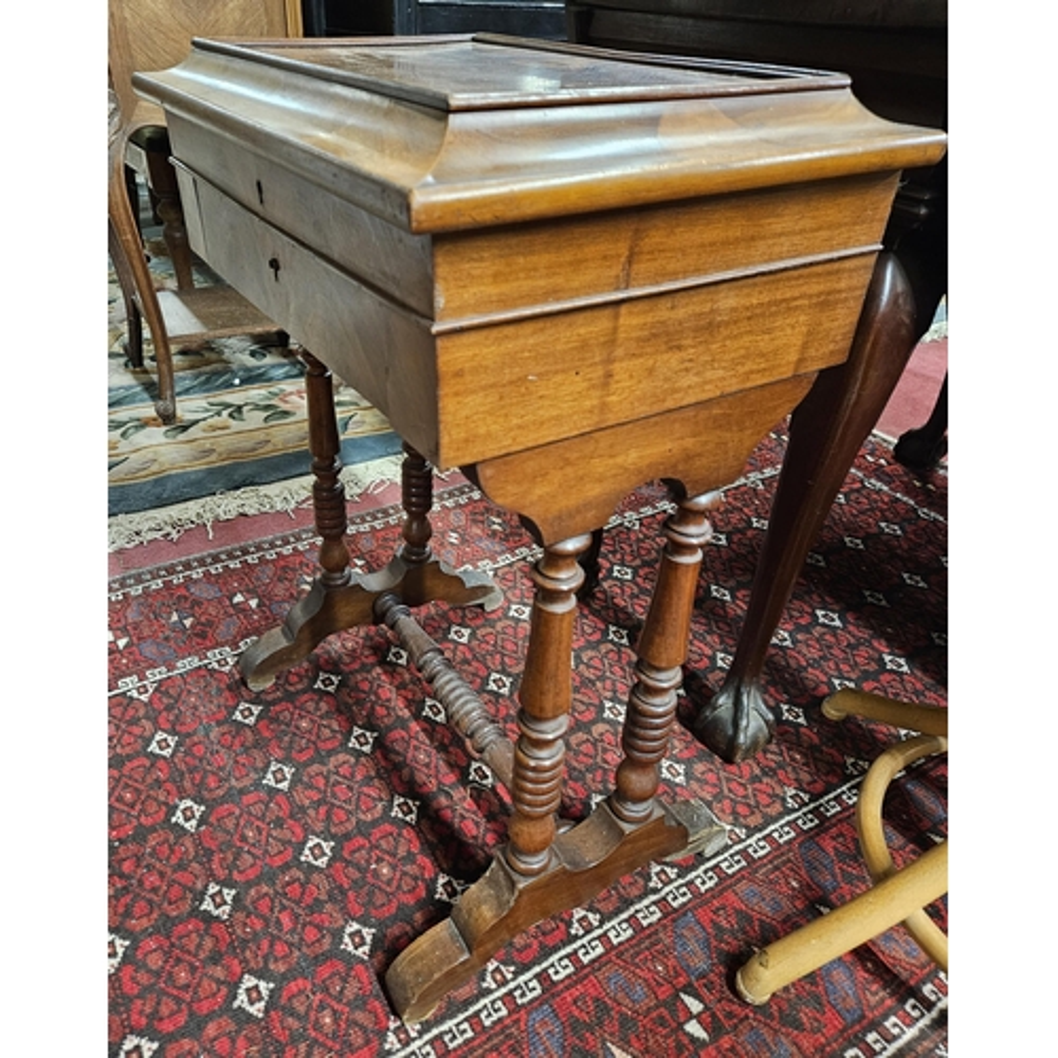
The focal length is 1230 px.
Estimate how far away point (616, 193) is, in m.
0.774
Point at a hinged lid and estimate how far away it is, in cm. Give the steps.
Location: (521, 125)
Opposite edges: (134, 81), (940, 144)
Apparent size = sqrt((940 - 134)^2 + (144 - 81)^2) = 808 px
Real size: about 54.1 cm
Depth = focal length * real size / apparent size = 1230 * 54.1 / 808 = 82.4 cm
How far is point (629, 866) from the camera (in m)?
1.175
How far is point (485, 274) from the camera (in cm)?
77.5
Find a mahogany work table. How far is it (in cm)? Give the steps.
Location: (534, 350)
Opposite edges: (525, 45), (559, 908)
Apparent size = sqrt((559 - 525)^2 + (908 - 45)^2) = 864 px
Real size: about 61.0 cm
Depth = focal length * real size / apparent size = 1230 * 61.0 / 864 = 86.8 cm
